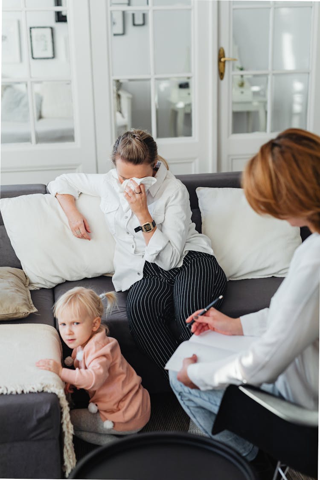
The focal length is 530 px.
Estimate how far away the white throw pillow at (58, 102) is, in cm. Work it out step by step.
Opposite edges: (56, 81), (56, 118)
Actual size ≈ 21.4 cm
Size in the image = 118 − 81 = 37 px
Depth = focal length × actual size ÷ size in the image = 530 × 21.4 ÷ 37 = 306.5 cm
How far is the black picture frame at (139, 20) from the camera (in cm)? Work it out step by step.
Opposite edges: (138, 11), (138, 26)
Actual size ≈ 8.7 cm
Size in the image = 26 − 11 = 15 px
Depth = focal length × actual size ÷ size in the image = 530 × 8.7 ÷ 15 = 307.4 cm
